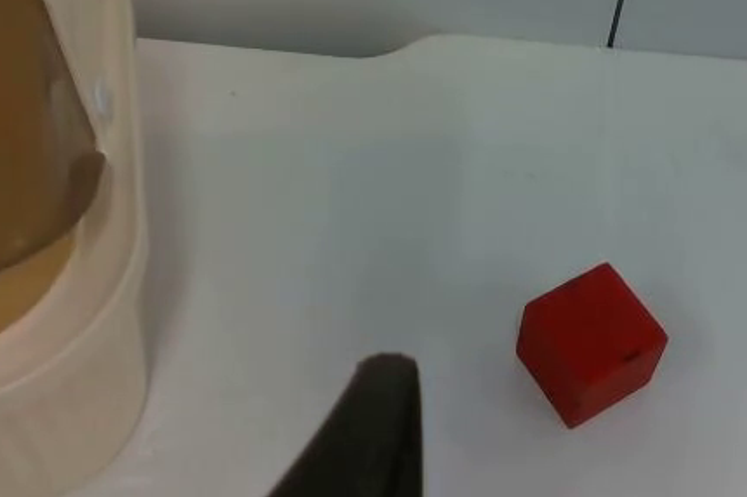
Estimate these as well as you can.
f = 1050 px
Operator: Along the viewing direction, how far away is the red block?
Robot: Looks like 49.9 centimeters.
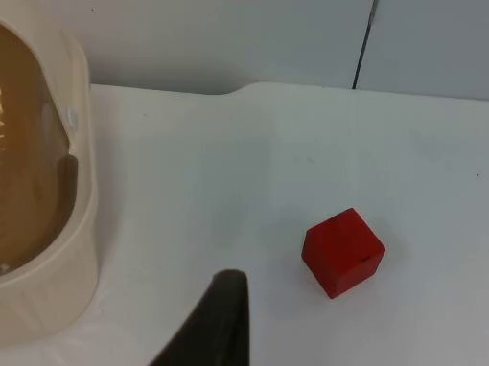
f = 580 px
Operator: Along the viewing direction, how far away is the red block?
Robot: Looks like 49.9 centimeters.
